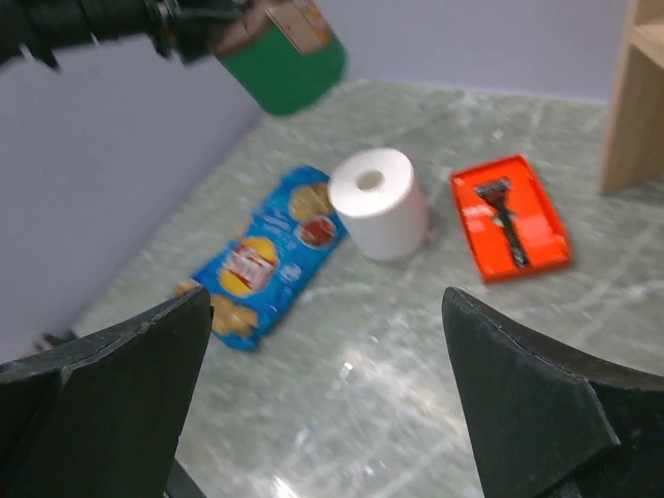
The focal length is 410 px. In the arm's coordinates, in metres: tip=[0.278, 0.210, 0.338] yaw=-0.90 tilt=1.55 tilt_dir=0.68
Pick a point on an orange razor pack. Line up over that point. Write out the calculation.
Orange razor pack: pixel (513, 225)
Where the gripper would land: (472, 466)
Error right in the picture ≈ 0.100 m
Error up in the picture ≈ 0.254 m
Picture right, in the arm's axes = (cos(yaw), sin(yaw)) = (cos(-0.90), sin(-0.90)) = (0.622, -0.783)
Picture up, in the arm's axes = (-sin(yaw), cos(yaw)) = (0.783, 0.622)
Move = error right × picture right + error up × picture up = 0.100 × (0.622, -0.783) + 0.254 × (0.783, 0.622) = (0.261, 0.080) m
Goal = tip + move = (0.278, 0.210) + (0.261, 0.080) = (0.539, 0.290) m
Distance to move = √(0.261² + 0.080²) = 0.273 m
Lined up to begin with (within 0.02 m)? 0.273 ≥ 0.02, so no
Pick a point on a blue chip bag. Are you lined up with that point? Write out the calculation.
Blue chip bag: pixel (254, 280)
Where the gripper would land: (472, 466)
Error right in the picture ≈ -0.249 m
Error up in the picture ≈ 0.245 m
Picture right, in the arm's axes = (cos(yaw), sin(yaw)) = (cos(-0.90), sin(-0.90)) = (0.622, -0.783)
Picture up, in the arm's axes = (-sin(yaw), cos(yaw)) = (0.783, 0.622)
Move = error right × picture right + error up × picture up = -0.249 × (0.622, -0.783) + 0.245 × (0.783, 0.622) = (0.037, 0.347) m
Goal = tip + move = (0.278, 0.210) + (0.037, 0.347) = (0.315, 0.557) m
Distance to move = √(0.037² + 0.347²) = 0.349 m
Lined up (within 0.02 m)? 0.349 ≥ 0.02, so no
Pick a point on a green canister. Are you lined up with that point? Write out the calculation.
Green canister: pixel (282, 51)
Where the gripper would land: (472, 466)
Error right in the picture ≈ -0.074 m
Error up in the picture ≈ 0.318 m
Picture right, in the arm's axes = (cos(yaw), sin(yaw)) = (cos(-0.90), sin(-0.90)) = (0.622, -0.783)
Picture up, in the arm's axes = (-sin(yaw), cos(yaw)) = (0.783, 0.622)
Move = error right × picture right + error up × picture up = -0.074 × (0.622, -0.783) + 0.318 × (0.783, 0.622) = (0.203, 0.256) m
Goal = tip + move = (0.278, 0.210) + (0.203, 0.256) = (0.481, 0.466) m
Distance to move = √(0.203² + 0.256²) = 0.327 m
Lined up (within 0.02 m)? 0.327 ≥ 0.02, so no
